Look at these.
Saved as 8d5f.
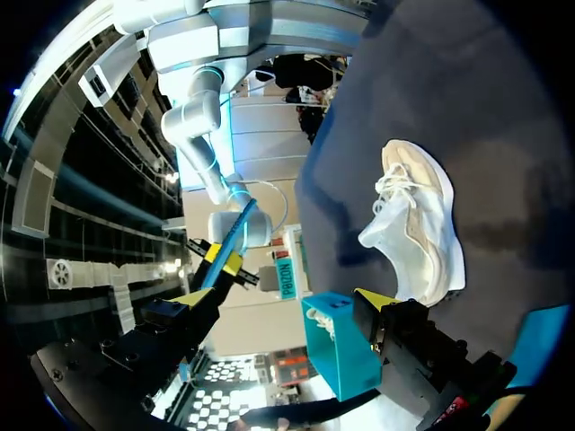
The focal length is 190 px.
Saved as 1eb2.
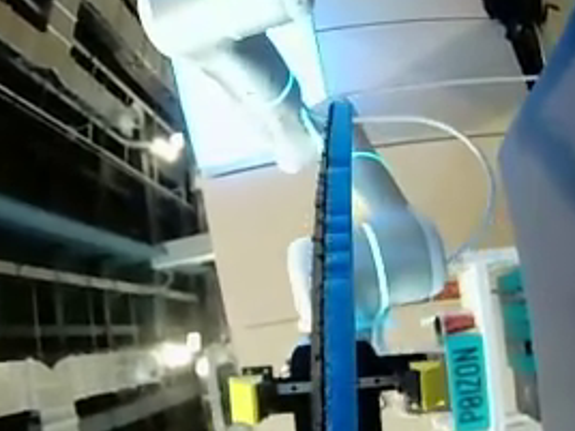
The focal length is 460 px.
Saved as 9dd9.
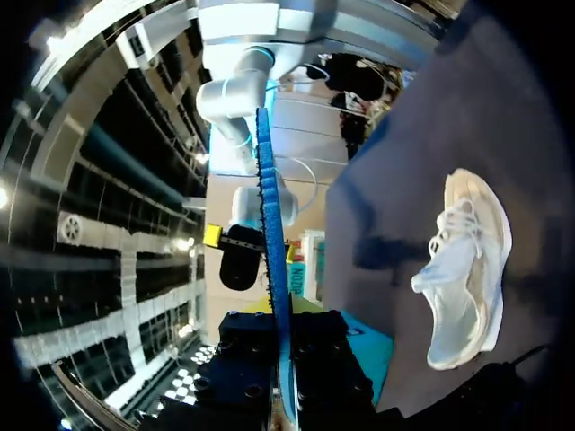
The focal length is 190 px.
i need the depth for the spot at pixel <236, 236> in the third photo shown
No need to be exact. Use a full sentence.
The spot at pixel <236, 236> in the third photo shown lies at roughly 0.3 metres from the camera.
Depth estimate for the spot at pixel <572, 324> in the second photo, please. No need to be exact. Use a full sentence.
Judging by eye, the spot at pixel <572, 324> in the second photo is 0.7 metres from the camera.
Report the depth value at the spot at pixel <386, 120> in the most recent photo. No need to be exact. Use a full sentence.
Judging by eye, the spot at pixel <386, 120> in the most recent photo is 0.5 metres from the camera.
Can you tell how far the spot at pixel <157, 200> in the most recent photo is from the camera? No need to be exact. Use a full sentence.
Seen from the camera, the spot at pixel <157, 200> in the most recent photo lies at a depth of 5.0 metres.
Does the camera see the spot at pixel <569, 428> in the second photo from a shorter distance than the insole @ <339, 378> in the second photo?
no
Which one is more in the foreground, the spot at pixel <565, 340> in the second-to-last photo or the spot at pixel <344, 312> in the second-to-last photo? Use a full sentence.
Of the two, the spot at pixel <565, 340> in the second-to-last photo and the spot at pixel <344, 312> in the second-to-last photo, the one nearest the camera is the spot at pixel <344, 312> in the second-to-last photo.
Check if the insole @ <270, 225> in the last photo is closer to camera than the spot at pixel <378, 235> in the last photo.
yes
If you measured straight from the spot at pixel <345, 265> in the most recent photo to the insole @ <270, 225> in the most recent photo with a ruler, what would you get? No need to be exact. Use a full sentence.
The direct distance between the spot at pixel <345, 265> in the most recent photo and the insole @ <270, 225> in the most recent photo works out to 0.7 metres.
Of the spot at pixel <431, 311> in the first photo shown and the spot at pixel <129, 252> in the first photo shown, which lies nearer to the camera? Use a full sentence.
Looking at the spot at pixel <431, 311> in the first photo shown and the spot at pixel <129, 252> in the first photo shown, the camera sits closer to the spot at pixel <431, 311> in the first photo shown.
